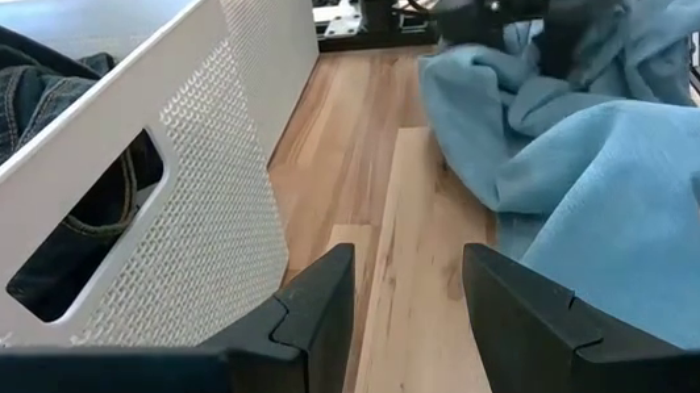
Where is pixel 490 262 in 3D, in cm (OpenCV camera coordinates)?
(3.0, 1.4, 9.0)

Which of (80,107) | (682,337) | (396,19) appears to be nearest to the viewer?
(80,107)

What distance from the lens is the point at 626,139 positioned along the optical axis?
0.235 meters

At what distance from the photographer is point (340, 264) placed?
0.090 m

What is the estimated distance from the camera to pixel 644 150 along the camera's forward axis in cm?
23.1

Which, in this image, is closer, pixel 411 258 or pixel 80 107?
pixel 80 107

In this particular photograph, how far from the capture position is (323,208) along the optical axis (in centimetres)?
40.7

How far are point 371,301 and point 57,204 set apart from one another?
8.94 inches

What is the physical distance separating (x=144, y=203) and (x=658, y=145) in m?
0.270

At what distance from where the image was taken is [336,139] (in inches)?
19.07

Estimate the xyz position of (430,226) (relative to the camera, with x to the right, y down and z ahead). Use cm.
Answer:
(7.0, 2.6, 36.6)

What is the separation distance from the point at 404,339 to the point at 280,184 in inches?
8.41

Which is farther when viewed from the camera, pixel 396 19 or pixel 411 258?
pixel 396 19

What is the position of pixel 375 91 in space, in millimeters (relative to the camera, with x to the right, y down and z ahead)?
(34, -136, 547)

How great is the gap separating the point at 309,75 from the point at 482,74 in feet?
1.054

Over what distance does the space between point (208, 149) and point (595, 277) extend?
235 mm

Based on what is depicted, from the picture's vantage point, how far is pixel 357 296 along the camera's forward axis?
330 millimetres

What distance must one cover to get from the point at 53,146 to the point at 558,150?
27.0cm

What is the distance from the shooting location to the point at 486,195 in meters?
0.341

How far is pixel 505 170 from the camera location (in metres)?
0.321

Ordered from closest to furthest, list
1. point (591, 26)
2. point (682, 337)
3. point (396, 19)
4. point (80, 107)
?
1. point (80, 107)
2. point (682, 337)
3. point (591, 26)
4. point (396, 19)

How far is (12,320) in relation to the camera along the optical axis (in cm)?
13.1
